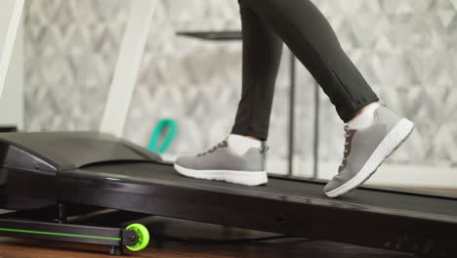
1. Give me the direct distance from the metal pole located at x=291, y=114 to the gray sneaker located at x=368, y=150. (in m)
1.58
2. Estimate the real-world distance between the sneaker white sole located at x=227, y=176 and the spot at pixel x=196, y=192. (in m)
0.18
3. What is the distance between the camera and the spot at pixel x=186, y=98 in m?
4.19
